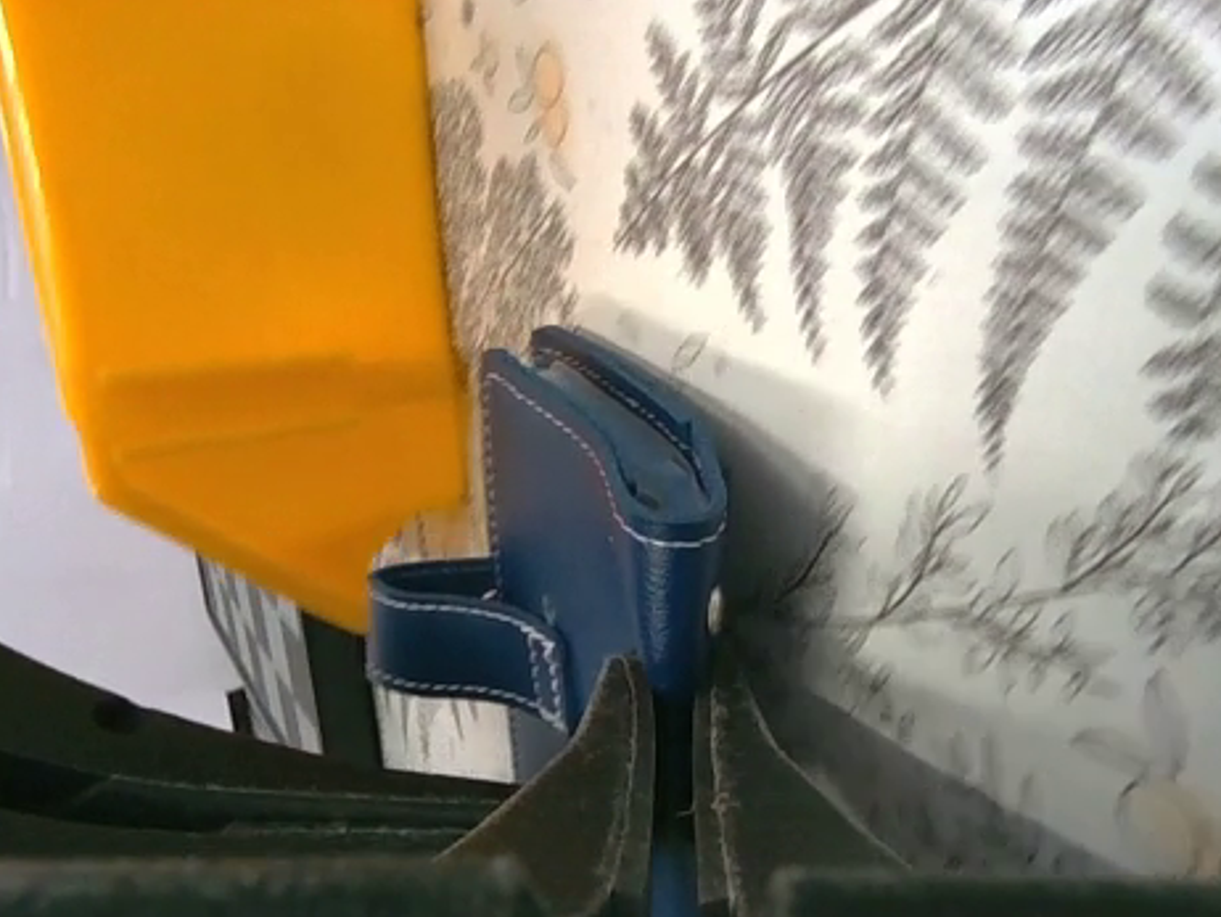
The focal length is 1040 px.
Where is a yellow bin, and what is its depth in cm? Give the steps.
Location: (210, 62)
Endpoints: (38, 281), (437, 233)
Span in pixels = √((437 − 38)² + (281 − 233)²) = 402 px
True span ≈ 7.9 cm
Distance from the camera = focal length × true span ÷ span in pixels = 1040 × 7.9 ÷ 402 = 20.4 cm
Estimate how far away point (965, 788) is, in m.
0.123
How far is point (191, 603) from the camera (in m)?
0.730
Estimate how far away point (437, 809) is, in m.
0.162
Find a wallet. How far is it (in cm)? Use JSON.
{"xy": [603, 484], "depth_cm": 13.3}
